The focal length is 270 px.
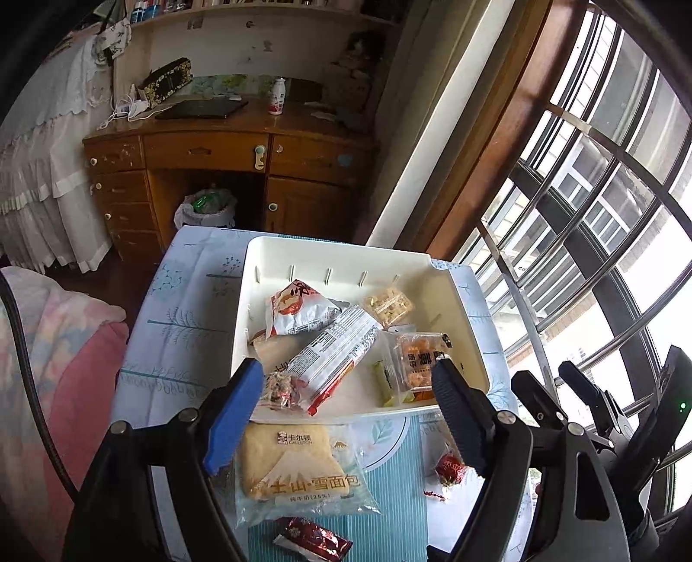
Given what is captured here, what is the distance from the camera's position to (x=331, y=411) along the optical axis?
324 mm

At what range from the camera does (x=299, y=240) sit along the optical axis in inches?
14.71

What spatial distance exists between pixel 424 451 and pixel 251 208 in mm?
1339

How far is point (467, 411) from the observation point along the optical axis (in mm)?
80

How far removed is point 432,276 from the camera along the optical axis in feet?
1.483

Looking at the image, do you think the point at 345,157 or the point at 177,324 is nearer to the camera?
the point at 177,324

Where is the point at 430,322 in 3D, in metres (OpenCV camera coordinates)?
(0.150, 0.051, 0.448)

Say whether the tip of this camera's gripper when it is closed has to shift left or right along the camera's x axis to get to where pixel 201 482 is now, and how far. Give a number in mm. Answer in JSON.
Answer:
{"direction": "left", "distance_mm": 38}

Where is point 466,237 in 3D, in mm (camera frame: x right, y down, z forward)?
(352, -159, 698)

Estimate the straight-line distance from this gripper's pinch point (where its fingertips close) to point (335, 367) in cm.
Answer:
18.8

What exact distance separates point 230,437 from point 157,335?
335 mm

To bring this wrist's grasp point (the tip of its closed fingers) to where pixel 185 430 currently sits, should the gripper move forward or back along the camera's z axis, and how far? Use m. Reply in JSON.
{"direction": "back", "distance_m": 0.064}

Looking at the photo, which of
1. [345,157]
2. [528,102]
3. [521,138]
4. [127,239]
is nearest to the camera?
[528,102]

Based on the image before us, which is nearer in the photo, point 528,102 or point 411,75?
point 528,102

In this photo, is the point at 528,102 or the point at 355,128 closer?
the point at 528,102

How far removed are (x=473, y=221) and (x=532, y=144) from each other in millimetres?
284

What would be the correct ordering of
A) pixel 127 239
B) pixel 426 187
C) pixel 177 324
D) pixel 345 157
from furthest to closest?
pixel 127 239 > pixel 345 157 > pixel 426 187 > pixel 177 324

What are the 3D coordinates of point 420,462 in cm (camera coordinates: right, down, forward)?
(10.5, 23.6, 30.5)

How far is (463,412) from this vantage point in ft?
0.272

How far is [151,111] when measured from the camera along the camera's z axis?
680 millimetres

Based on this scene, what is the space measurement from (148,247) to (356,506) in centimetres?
134.4

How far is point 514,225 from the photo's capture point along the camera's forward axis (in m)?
0.517

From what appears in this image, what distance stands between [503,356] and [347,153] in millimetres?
736

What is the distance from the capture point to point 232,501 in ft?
0.727

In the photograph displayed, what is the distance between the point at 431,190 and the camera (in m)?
0.692

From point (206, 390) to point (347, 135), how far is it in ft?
2.702

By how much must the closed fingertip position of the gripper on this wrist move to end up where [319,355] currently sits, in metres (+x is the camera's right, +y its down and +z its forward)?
(-0.029, 0.040, 0.185)
